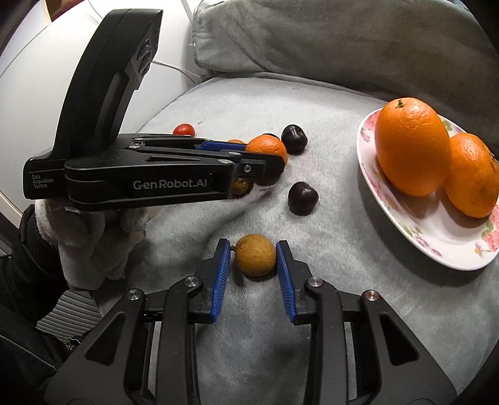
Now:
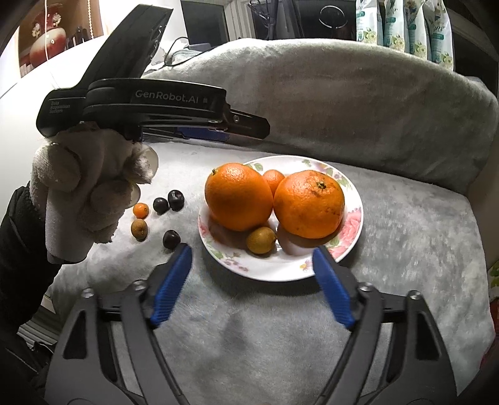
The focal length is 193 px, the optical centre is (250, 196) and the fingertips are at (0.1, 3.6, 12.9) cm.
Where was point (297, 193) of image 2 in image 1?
[480, 160]
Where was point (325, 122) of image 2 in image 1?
[456, 87]
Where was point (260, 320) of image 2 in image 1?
[430, 320]
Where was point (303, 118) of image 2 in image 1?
[436, 75]
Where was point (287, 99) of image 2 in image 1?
[424, 49]
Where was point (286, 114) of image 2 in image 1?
[419, 65]
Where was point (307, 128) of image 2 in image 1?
[436, 87]
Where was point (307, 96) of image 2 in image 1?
[444, 53]
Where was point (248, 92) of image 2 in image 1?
[378, 28]
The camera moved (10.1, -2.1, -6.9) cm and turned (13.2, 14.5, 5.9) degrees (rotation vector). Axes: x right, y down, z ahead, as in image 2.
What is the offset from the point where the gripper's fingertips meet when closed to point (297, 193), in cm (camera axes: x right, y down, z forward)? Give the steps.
Same point in image 1: (480, 160)
Lens distortion: too large to triangulate
Depth by eye: about 16.9 cm
Right of the camera = (x - centre x) * depth / focal length = (297 - 250) * 16.9 / 193 = 4.1 cm
Down from the camera = (y - centre y) * depth / focal length = (193 - 196) * 16.9 / 193 = -0.3 cm
From the fingertips = (right, down, depth) - fingertips = (4.1, -0.3, 16.9) - (0.1, 3.6, 12.9) = (4.0, -3.9, 4.0) cm
Between the fingers? no
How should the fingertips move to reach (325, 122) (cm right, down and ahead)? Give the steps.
Same point in image 1: (456, 87)
Lens distortion: too large to triangulate
Depth by eye: about 26.3 cm
Right of the camera: about 11.5 cm
Down from the camera: about -11.3 cm
From the fingertips = (right, down, depth) - fingertips = (11.5, -11.3, 26.3) - (0.1, 3.6, 12.9) = (11.4, -14.9, 13.4) cm
Between the fingers? no
